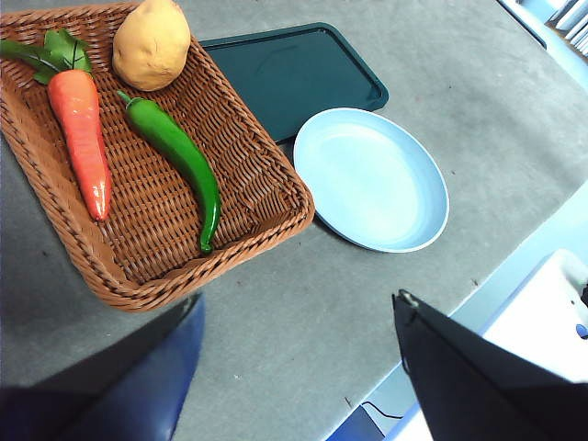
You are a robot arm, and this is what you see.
[request] How far is the pepper at (179, 161) in front of your fingers, counting only the gripper's forward direction in m?
[reply] 0.260 m in the pointing direction.
[request] Where's the carrot at (84, 138) relative to the claw, left or right?
[reply] Hmm, left.
[request] How far forward until the jaws are level with the potato at (152, 41) in m?
[reply] Something like 0.296 m.
[request] How far past the fingertips, in the pointing direction, is the wicker basket at (277, 188) in m?
[reply] Around 0.256 m forward.
[request] For alignment with the potato at (152, 41), would you move the gripper left or right?
[reply] I'm going with left.
